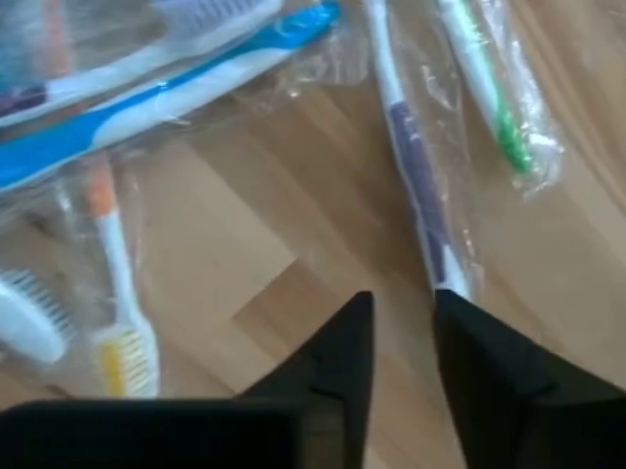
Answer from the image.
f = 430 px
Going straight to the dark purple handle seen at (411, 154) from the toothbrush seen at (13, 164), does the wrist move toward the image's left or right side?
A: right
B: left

A

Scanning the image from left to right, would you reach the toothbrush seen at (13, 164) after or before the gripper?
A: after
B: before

B

